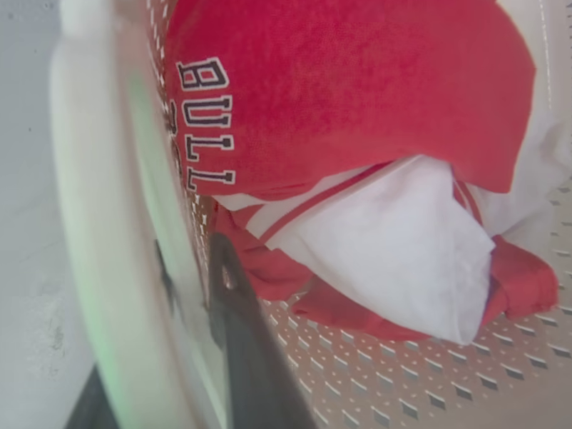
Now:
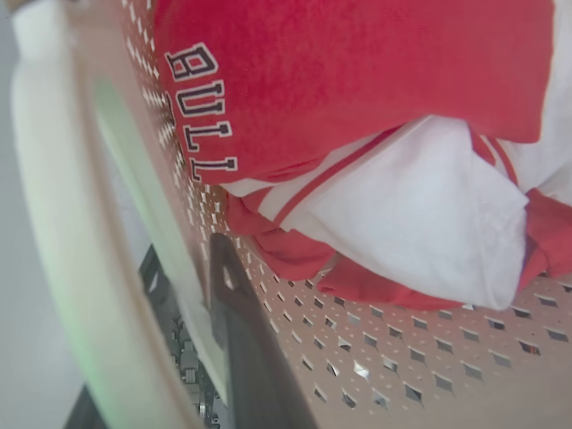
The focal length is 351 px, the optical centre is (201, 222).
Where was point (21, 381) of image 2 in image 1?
out of view
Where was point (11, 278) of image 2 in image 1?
out of view
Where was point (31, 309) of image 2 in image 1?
out of view
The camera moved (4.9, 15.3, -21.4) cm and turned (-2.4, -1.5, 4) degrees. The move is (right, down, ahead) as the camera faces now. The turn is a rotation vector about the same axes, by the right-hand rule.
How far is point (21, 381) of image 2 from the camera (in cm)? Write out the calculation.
Match in image 1: out of view, so can't triangulate
Depth by eye ≈ 51.4 cm
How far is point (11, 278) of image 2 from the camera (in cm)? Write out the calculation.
Match in image 1: out of view, so can't triangulate
Depth by eye ≈ 49.4 cm
